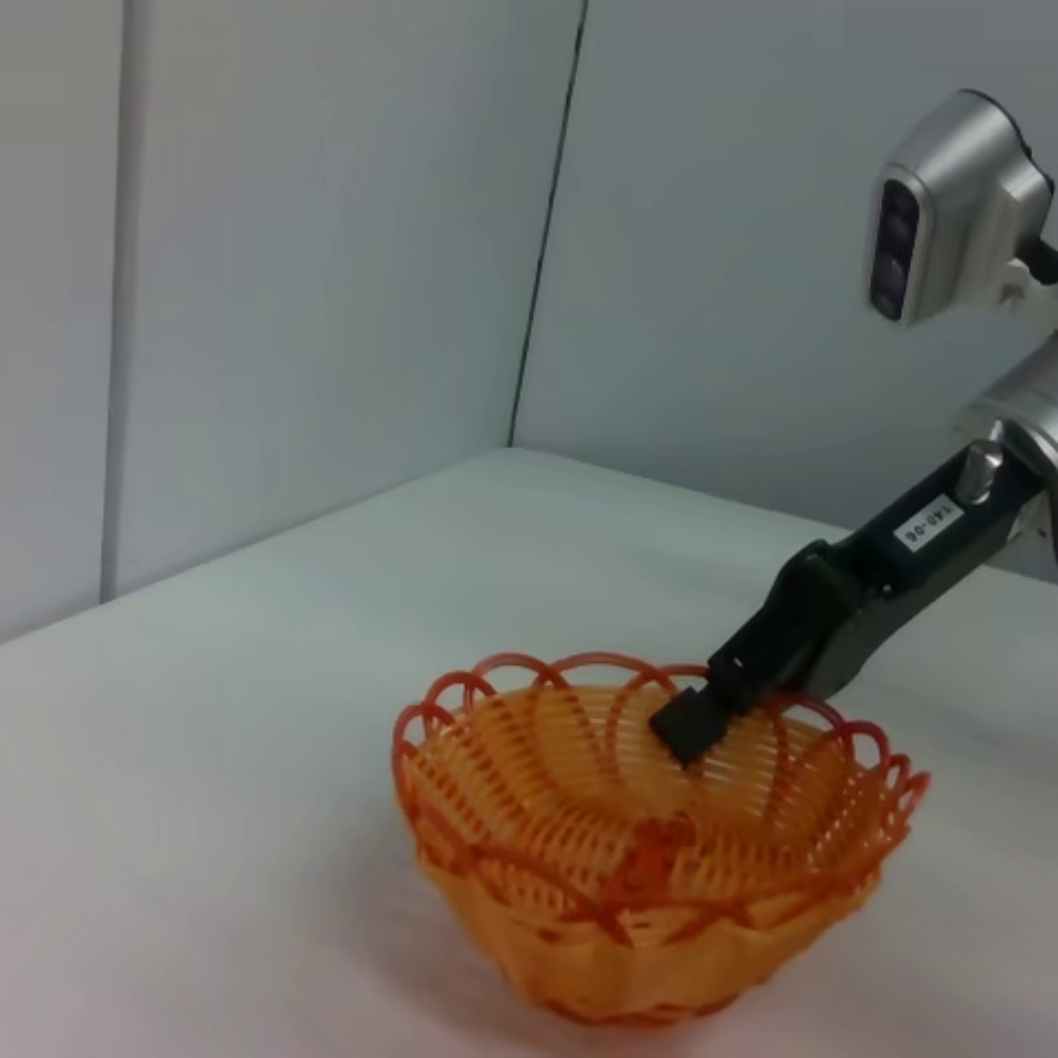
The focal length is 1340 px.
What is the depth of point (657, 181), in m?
0.81
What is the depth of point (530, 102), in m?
0.77
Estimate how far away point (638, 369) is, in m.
0.85
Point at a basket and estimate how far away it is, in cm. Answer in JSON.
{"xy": [624, 880], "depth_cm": 39.5}
